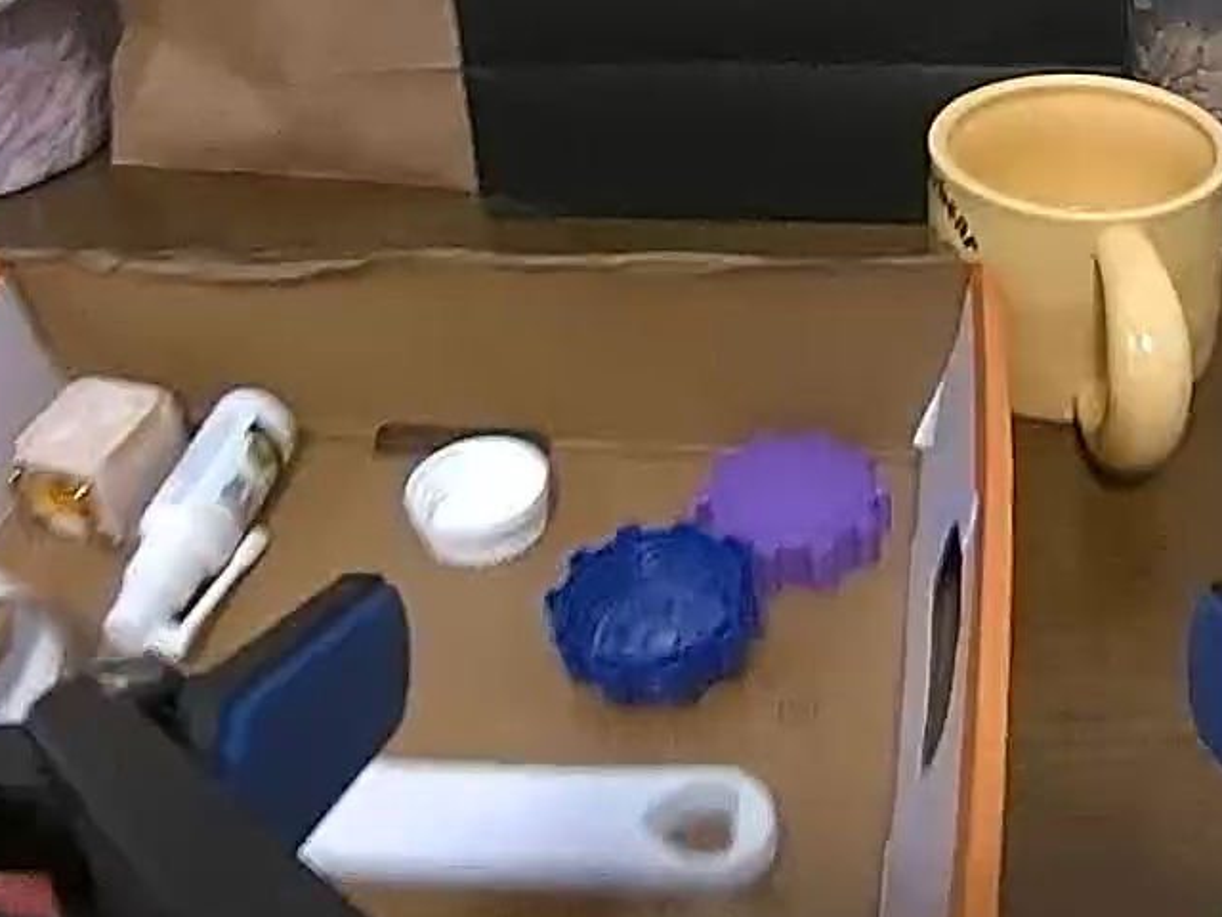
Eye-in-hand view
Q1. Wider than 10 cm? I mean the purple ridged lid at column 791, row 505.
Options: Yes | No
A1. No

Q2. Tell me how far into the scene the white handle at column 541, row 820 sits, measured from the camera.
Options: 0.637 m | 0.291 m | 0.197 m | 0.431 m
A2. 0.291 m

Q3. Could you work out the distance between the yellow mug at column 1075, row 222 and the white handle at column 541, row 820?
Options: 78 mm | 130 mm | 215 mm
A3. 215 mm

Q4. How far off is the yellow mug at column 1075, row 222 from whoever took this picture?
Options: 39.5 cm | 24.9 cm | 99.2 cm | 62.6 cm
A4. 39.5 cm

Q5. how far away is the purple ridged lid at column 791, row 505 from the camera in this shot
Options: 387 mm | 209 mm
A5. 387 mm

